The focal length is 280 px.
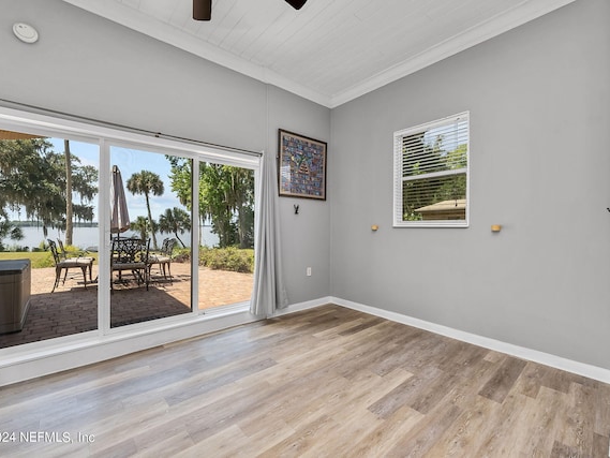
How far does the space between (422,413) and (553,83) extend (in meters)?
2.71

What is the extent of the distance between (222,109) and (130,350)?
8.38 ft

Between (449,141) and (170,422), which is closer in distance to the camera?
(170,422)

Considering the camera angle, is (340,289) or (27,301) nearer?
(27,301)

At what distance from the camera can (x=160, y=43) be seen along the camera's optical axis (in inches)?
109

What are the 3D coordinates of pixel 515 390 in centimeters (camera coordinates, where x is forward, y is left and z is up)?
(190, -147, -113)

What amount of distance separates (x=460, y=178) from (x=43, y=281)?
12.5 ft

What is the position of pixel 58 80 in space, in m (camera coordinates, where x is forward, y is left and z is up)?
(2.30, 1.90, 1.15)

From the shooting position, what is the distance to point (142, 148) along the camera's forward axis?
109 inches

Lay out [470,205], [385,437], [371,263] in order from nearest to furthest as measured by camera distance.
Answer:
[385,437], [470,205], [371,263]

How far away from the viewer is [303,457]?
139cm

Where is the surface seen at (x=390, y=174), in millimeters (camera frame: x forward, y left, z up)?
(3420, -1064, 673)

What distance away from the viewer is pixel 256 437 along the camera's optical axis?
1.55 m

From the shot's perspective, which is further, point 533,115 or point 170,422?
point 533,115

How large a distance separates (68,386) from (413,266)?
319 centimetres

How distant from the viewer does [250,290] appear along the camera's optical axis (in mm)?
3599

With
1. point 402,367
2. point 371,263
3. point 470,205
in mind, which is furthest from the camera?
point 371,263

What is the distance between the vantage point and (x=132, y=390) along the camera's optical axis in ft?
6.60

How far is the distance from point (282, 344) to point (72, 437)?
5.10 ft

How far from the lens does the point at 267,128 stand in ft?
11.6

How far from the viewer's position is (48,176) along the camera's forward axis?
92.6 inches

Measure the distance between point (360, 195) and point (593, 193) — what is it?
2.28m

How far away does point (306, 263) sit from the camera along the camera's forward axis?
12.9 feet
